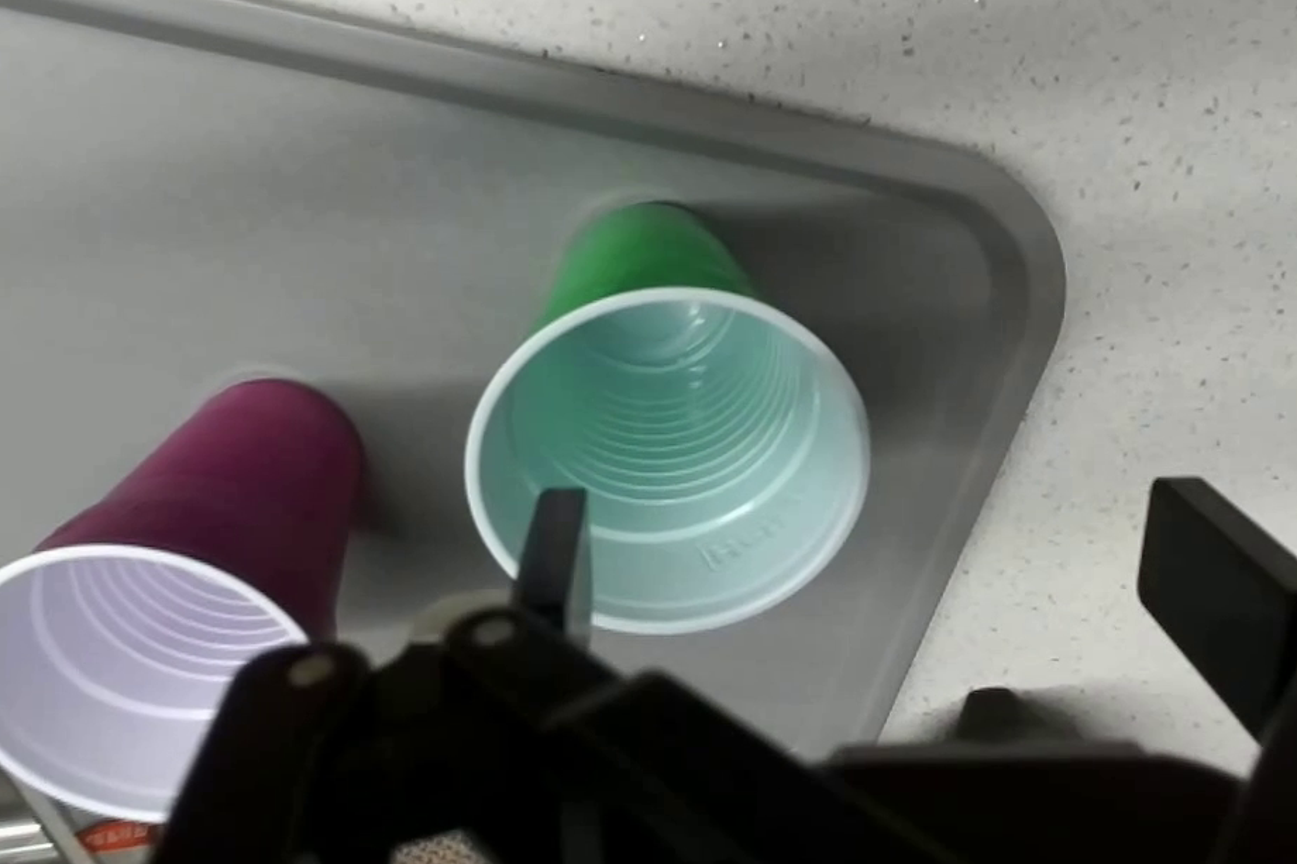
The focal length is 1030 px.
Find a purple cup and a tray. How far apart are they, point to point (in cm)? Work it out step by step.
Purple cup: pixel (103, 636), depth ≈ 30.0 cm
Tray: pixel (134, 185), depth ≈ 31.6 cm
Gap in the image plane ≈ 13.5 cm
Depth gap = 31.6 - 30.0 = 1.6 cm
Total distance = √(gap in the image plane² + depth gap²) = √(13.5² + 1.6²) = 13.6 cm
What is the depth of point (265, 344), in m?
0.34
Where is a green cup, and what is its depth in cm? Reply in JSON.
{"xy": [673, 403], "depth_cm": 32.3}
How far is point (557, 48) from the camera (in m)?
0.31
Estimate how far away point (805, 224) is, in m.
0.33
